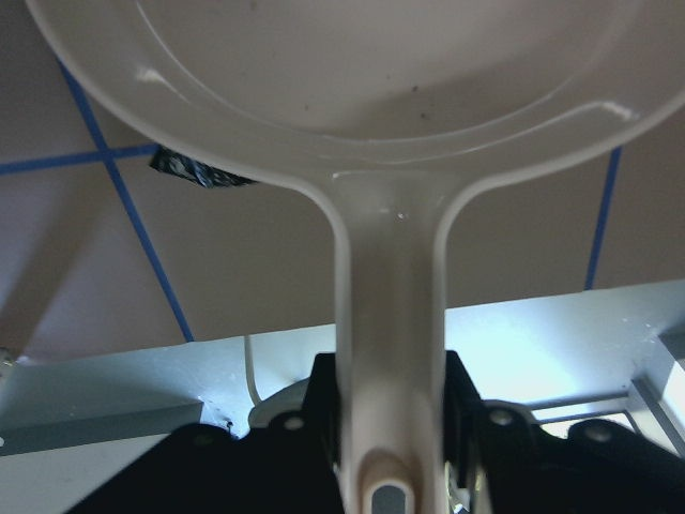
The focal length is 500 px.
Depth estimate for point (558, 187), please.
Roughly 20.1 in.
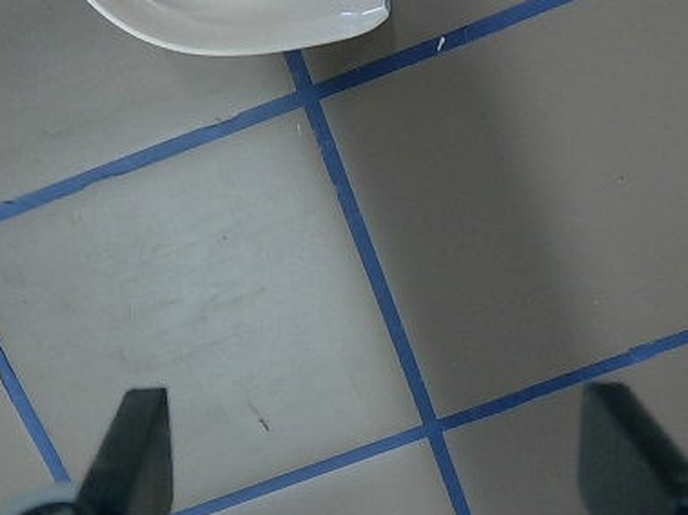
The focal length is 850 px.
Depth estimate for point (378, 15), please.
Roughly 18.5 in.
